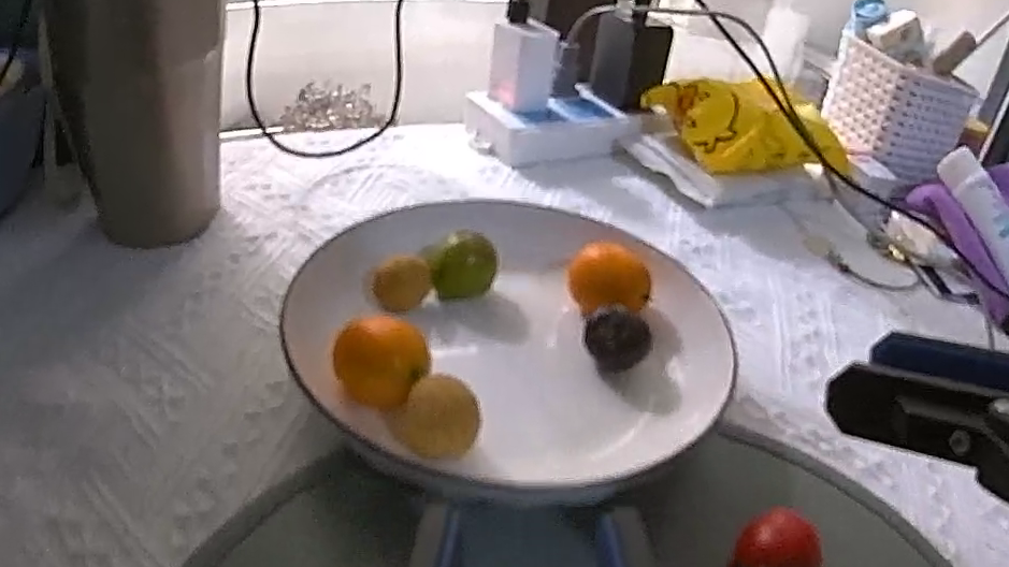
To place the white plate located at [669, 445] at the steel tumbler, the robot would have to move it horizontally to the left in the image.
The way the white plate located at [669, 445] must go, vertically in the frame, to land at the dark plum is up.
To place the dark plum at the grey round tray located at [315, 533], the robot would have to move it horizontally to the left in the image.
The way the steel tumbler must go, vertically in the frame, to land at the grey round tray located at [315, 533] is down.
